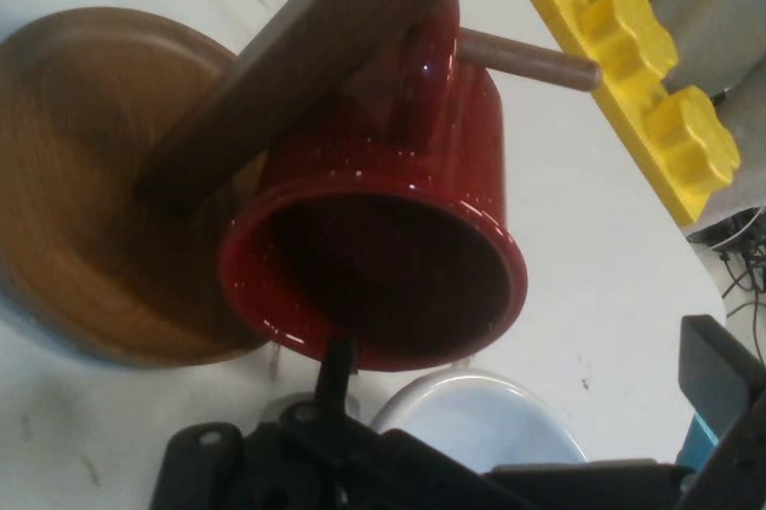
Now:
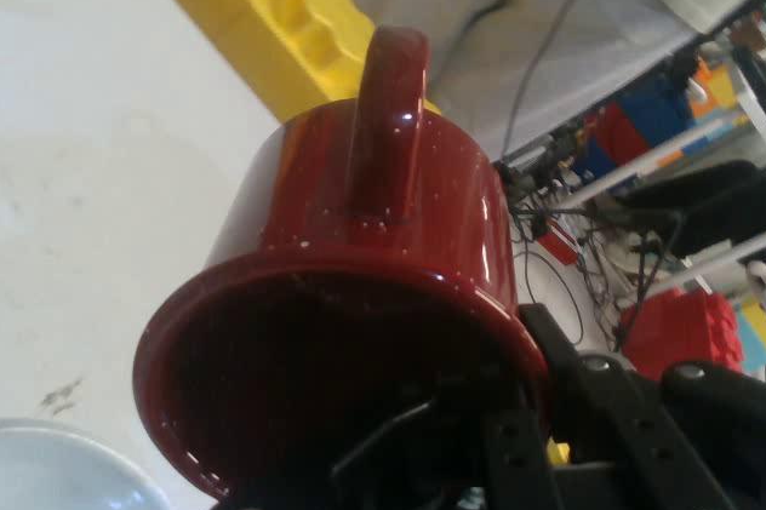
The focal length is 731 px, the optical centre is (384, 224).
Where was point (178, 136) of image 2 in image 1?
[536, 131]
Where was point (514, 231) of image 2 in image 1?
[745, 279]
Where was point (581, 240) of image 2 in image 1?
out of view
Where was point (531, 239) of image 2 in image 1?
[762, 288]
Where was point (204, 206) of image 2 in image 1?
[558, 203]
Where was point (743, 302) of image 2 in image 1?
out of view
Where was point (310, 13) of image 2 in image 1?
[617, 22]
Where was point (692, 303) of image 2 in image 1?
out of view
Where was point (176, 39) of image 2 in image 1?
[532, 36]
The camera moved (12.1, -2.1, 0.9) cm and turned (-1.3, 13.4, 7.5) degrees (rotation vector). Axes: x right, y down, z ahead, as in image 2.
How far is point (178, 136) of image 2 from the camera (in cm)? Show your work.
In image 1: (536, 131)
Lens distortion: small
Corrected for the turn = (536, 131) rotated by (1.3, -13.4, -7.5) degrees = (349, 108)
Shift in x = 349 - 178 = 171 px
Pixels from centre = 349 - 384 = -35 px
Depth = (focal length · move right - pixels from centre · move ahead) / shift = (731 · 12.1 - (-35) · 0.9) / 171 = (8845.1 - (-31.5)) / 171 = 8876.6 / 171 = 51.9 cm
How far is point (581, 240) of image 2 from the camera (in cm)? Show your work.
In image 1: out of view, so can't triangulate
Depth ≈ 296.8 cm
